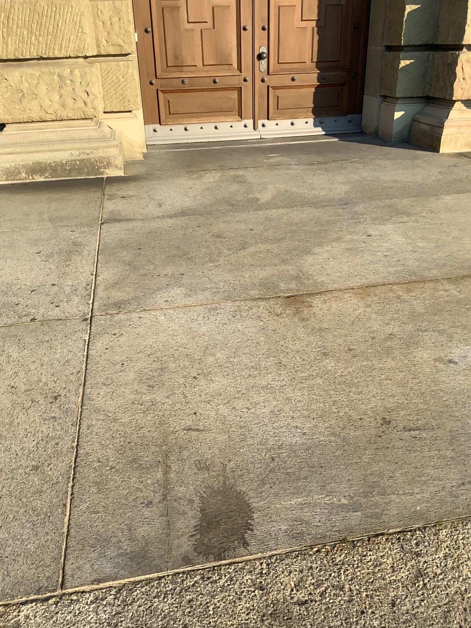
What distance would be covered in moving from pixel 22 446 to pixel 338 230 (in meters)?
2.37

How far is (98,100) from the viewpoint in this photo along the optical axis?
184 inches

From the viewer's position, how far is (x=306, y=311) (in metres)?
2.41

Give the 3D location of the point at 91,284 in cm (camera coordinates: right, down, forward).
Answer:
(-75, -12, 271)

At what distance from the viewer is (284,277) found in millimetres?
2742

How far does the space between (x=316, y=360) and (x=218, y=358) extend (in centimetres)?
39

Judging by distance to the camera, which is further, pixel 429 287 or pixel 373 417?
pixel 429 287

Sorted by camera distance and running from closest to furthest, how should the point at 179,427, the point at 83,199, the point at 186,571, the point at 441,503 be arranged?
the point at 186,571, the point at 441,503, the point at 179,427, the point at 83,199

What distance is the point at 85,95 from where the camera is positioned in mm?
4652

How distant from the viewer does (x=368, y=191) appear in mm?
4289

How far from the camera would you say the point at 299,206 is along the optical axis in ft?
12.7

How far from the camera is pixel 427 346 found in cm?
210

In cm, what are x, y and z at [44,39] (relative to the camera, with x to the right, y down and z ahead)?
(-160, -226, 439)

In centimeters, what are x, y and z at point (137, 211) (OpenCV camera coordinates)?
(-70, -70, 377)

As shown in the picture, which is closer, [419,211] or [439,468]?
[439,468]

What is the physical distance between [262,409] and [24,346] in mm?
1076

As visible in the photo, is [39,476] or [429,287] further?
[429,287]

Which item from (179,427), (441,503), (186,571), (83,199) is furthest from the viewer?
(83,199)

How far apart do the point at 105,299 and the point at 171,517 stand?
55.0 inches

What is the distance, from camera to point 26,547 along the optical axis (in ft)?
4.29

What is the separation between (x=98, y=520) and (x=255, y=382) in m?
0.75

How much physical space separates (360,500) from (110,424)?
83 centimetres

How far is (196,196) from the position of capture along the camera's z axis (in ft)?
13.4
